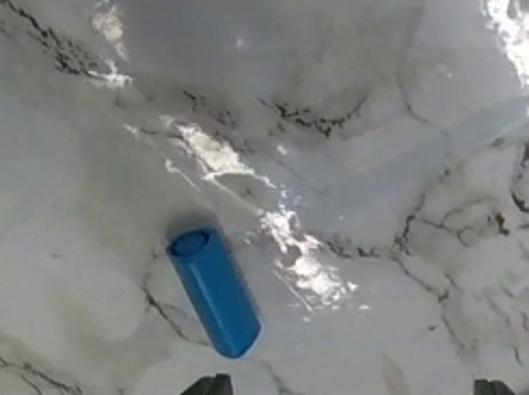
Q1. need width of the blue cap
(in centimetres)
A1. 1.3 centimeters.

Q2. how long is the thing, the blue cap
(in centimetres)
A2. 3.2 centimeters.

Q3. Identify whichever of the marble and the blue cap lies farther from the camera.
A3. The blue cap.

